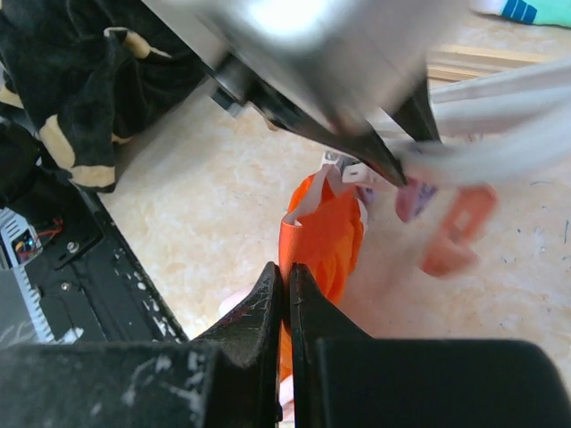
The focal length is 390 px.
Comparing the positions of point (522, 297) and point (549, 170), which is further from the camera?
point (549, 170)

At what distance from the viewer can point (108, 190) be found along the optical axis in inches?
20.94

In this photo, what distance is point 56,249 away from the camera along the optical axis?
495 millimetres

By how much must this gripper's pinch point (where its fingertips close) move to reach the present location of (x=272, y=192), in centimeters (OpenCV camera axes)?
(-1.7, -4.7, 30.8)

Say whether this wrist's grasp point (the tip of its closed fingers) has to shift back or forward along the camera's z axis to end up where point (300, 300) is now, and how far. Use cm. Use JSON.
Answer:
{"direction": "back", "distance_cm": 4.6}

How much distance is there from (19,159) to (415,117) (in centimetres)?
45.9

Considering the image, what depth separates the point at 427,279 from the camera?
35.6cm

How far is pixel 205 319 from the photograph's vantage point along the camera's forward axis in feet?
1.31

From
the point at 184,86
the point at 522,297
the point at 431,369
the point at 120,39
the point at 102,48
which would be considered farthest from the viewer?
the point at 184,86

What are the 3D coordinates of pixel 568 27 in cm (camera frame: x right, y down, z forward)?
(34.5, -22.8, 45.1)

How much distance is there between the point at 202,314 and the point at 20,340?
0.728ft

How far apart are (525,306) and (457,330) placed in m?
0.06

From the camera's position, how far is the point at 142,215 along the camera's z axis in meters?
0.50

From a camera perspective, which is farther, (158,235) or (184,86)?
(184,86)

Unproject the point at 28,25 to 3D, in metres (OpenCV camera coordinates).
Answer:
(-0.302, -0.222, 0.462)

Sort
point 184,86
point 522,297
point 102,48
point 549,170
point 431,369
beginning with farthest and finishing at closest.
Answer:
point 184,86 > point 102,48 > point 549,170 > point 522,297 > point 431,369

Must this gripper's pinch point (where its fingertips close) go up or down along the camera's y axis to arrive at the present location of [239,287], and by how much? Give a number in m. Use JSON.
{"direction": "down", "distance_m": 0.056}

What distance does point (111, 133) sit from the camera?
47.9cm

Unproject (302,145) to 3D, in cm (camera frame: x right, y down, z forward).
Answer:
(2.2, -8.4, 47.9)

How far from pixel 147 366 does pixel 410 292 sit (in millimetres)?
352

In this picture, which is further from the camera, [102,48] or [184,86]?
[184,86]

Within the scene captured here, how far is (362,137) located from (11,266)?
0.54 metres

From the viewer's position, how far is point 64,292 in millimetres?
461

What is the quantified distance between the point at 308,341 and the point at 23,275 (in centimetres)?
54.0

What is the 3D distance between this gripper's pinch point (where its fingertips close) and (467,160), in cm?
8.5

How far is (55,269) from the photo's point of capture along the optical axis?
482 millimetres

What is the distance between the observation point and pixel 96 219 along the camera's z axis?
514 mm
